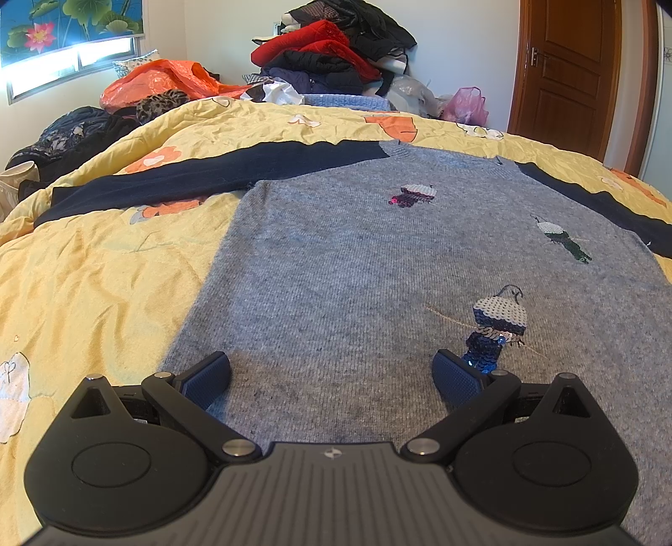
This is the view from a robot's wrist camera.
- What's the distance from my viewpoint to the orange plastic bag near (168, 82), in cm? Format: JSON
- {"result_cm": 66.2}
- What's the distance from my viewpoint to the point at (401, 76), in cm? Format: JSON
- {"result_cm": 154.4}
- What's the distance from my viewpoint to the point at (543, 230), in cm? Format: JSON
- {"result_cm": 24.2}
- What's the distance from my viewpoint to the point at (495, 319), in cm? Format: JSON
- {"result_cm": 16.1}
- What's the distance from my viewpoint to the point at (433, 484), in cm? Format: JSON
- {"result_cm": 4.7}
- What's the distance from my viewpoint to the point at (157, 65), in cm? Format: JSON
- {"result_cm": 66.7}
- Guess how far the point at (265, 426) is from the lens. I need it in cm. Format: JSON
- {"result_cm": 11.7}
